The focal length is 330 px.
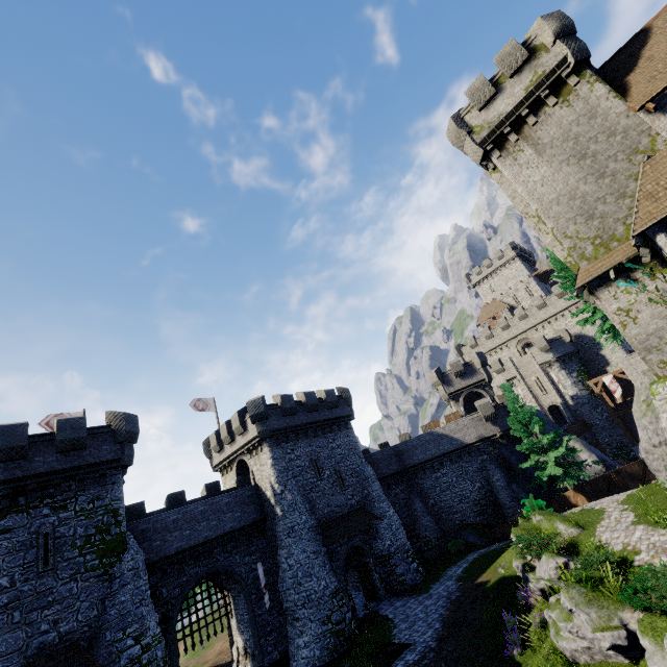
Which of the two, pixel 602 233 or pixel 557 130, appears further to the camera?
pixel 557 130

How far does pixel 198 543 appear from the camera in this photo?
22.8 meters

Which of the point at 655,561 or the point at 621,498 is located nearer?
the point at 655,561

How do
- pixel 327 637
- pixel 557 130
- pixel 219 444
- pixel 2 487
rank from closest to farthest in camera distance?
pixel 2 487 < pixel 557 130 < pixel 327 637 < pixel 219 444

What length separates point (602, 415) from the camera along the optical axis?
140ft

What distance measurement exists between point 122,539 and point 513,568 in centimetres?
2343

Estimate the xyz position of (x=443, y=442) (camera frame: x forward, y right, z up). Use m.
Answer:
(35.00, 11.54, -11.43)

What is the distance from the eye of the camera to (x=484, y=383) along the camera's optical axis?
3928 centimetres

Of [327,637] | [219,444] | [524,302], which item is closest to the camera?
[327,637]

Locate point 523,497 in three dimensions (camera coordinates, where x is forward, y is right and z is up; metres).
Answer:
(30.28, 17.27, -14.90)

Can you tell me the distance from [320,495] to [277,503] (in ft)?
12.1

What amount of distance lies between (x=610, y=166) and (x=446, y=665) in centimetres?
2550

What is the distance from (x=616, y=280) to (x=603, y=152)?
6867mm

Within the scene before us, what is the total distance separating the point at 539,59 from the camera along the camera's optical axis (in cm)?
1939

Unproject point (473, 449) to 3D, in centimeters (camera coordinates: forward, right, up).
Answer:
(3431, 1442, -1196)

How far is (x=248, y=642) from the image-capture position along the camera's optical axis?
23.0 m

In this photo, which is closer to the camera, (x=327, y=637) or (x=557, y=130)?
(x=557, y=130)

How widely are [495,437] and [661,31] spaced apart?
30.9m

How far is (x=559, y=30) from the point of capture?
18.6 metres

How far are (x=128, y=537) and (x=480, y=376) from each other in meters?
36.2

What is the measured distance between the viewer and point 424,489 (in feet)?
114

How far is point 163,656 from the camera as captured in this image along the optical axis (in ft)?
55.4

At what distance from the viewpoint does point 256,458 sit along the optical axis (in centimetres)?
2780
